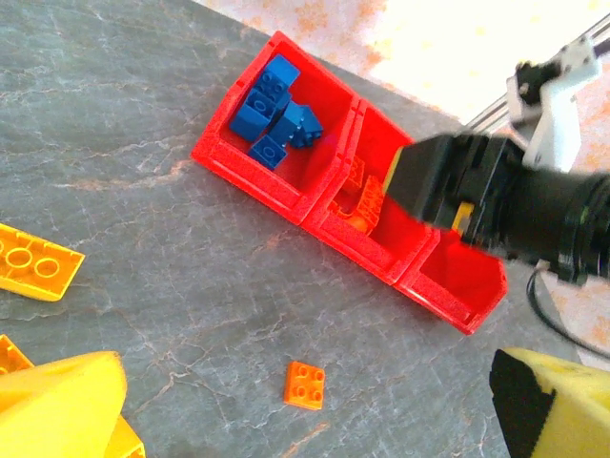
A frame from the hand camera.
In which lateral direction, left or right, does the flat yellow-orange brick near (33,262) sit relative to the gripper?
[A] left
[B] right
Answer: A
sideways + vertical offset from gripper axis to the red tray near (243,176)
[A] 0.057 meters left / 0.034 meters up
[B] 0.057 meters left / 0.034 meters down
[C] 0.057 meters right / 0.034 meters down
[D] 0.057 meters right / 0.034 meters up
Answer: B
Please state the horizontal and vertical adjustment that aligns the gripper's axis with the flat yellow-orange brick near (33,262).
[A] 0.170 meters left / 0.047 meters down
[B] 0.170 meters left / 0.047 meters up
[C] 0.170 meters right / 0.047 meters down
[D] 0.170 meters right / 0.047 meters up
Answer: A
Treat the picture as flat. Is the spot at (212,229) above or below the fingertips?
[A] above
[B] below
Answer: A
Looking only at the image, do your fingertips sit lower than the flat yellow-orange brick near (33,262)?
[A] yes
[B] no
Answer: A
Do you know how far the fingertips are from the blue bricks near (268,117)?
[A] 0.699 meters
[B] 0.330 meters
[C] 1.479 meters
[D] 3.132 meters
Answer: B
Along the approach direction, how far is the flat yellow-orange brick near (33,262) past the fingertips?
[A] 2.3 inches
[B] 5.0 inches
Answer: B
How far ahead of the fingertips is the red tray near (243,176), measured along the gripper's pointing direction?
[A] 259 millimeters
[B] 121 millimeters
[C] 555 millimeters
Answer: A
